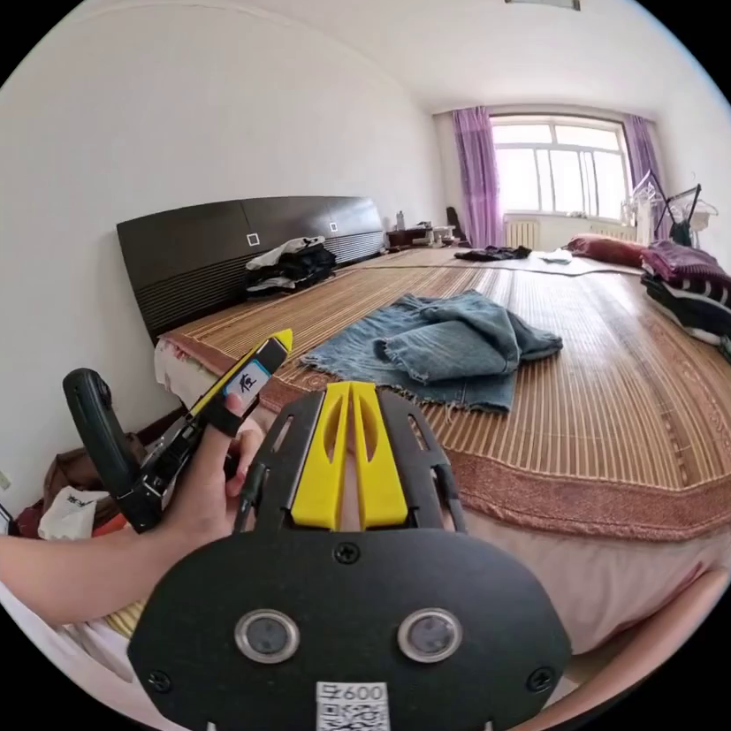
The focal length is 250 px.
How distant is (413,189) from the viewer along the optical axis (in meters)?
3.077

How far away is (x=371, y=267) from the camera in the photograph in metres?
1.479

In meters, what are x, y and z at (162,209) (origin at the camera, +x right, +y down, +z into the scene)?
(-1.144, -0.880, 0.937)

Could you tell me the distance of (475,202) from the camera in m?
3.726

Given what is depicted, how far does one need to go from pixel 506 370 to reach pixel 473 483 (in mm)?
196

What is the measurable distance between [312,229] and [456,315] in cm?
176.9

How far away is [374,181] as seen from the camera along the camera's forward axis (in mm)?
2376

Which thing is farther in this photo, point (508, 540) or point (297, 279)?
point (297, 279)

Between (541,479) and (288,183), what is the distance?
2198 millimetres

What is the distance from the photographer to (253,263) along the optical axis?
125.0cm

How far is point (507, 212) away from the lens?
3.586m

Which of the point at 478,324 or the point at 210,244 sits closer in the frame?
the point at 478,324

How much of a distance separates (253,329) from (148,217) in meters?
1.052

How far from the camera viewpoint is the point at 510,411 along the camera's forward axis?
12.47 inches

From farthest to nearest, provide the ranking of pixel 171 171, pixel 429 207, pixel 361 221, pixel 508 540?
pixel 429 207, pixel 361 221, pixel 171 171, pixel 508 540

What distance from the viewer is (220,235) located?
4.047ft

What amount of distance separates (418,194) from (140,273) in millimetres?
3728

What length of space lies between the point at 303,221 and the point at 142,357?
4.875ft

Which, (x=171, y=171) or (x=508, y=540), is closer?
(x=508, y=540)

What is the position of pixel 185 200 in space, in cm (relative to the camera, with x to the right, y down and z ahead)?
(-106.2, -97.5, 103.0)

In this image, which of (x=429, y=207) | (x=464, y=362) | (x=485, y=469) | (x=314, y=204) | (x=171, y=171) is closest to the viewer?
(x=485, y=469)

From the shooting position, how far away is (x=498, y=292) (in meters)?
0.777

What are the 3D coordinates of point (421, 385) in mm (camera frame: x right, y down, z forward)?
(87, 31, 382)
